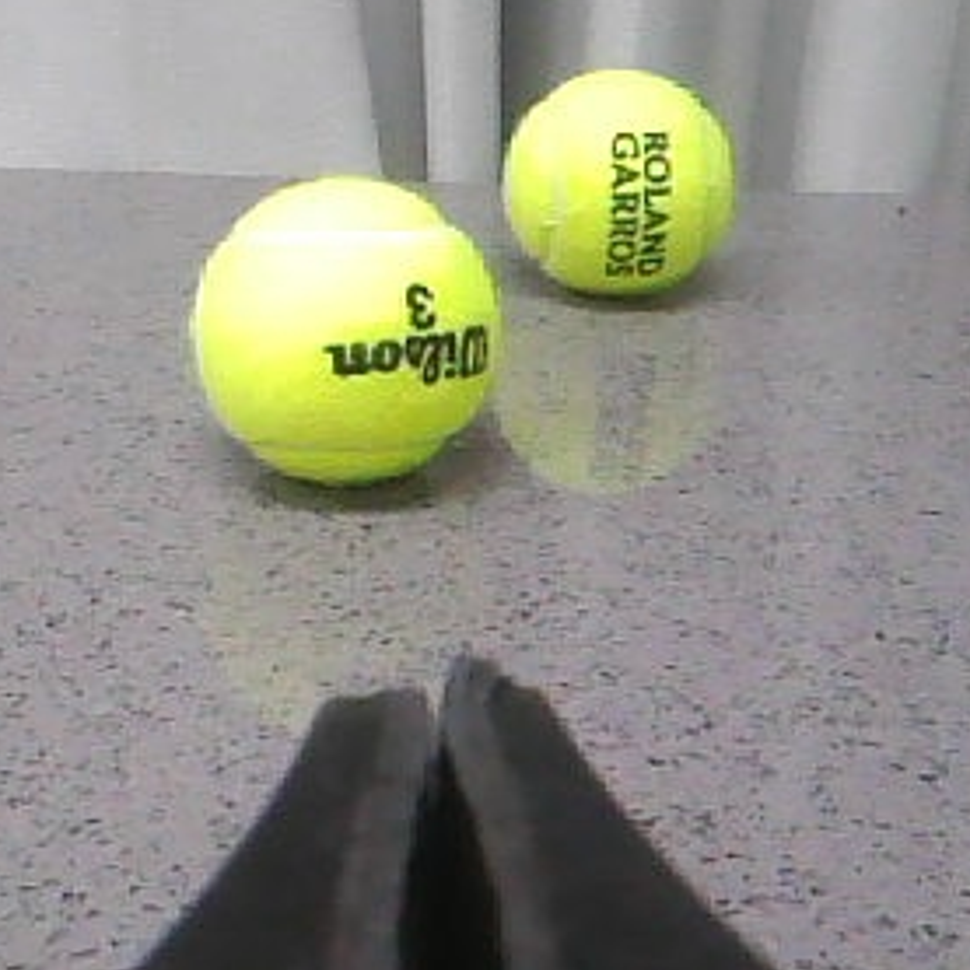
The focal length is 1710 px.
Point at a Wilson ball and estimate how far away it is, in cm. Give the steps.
Location: (344, 330)
Opposite edges: (190, 330), (502, 330)
Size in pixels = 502 − 190 = 312 px
Real size ≈ 6.7 cm
Depth = focal length × real size / size in pixels = 1710 × 6.7 / 312 = 36.7 cm
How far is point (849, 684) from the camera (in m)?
0.310
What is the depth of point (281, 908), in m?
0.088
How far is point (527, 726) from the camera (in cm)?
11.2
